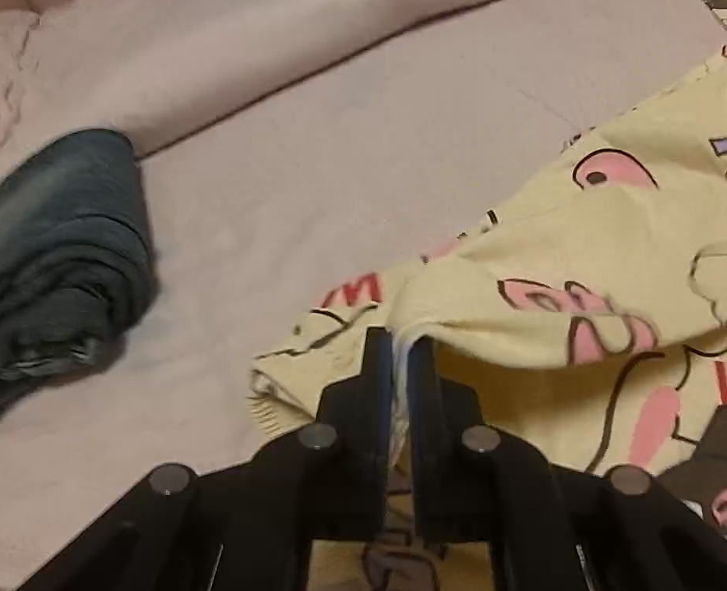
- Tell which is farther away: pixel (315,171) or pixel (644,366).
- My answer is pixel (315,171).
- Estimate how far from the lens pixel (581,157) is.
- 25cm or so.
- Please verify whether the lens is less than 43cm from pixel (482,170). Reply YES or NO.
- YES
- Is pixel (688,175) more in the foreground than pixel (538,436)? Reply YES or NO.
- NO
- I'd like the distance from the camera to pixel (604,454).
- Its depth is about 17cm.
